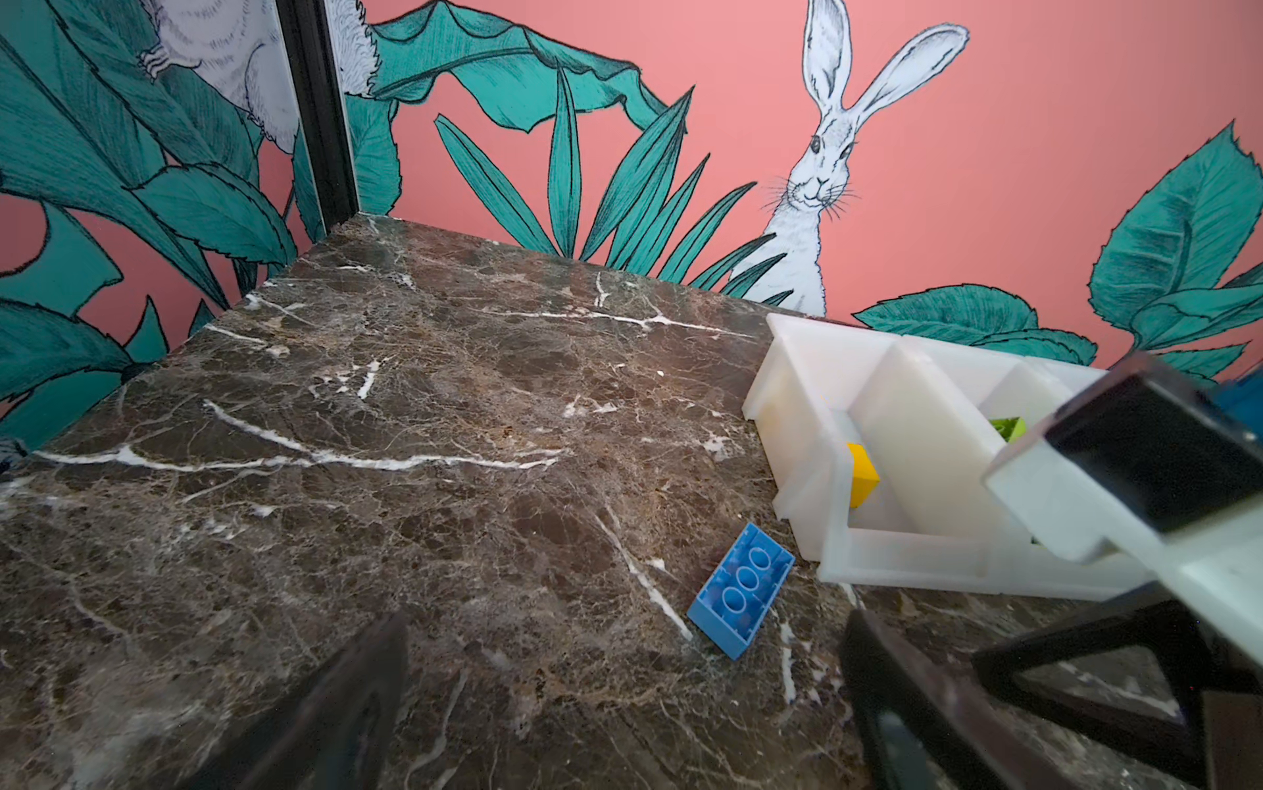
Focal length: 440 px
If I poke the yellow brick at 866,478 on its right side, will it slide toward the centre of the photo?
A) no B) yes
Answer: B)
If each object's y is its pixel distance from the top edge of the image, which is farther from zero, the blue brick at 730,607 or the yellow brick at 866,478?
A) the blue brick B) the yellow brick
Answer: A)
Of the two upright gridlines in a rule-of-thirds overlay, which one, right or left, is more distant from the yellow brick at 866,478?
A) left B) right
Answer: A)
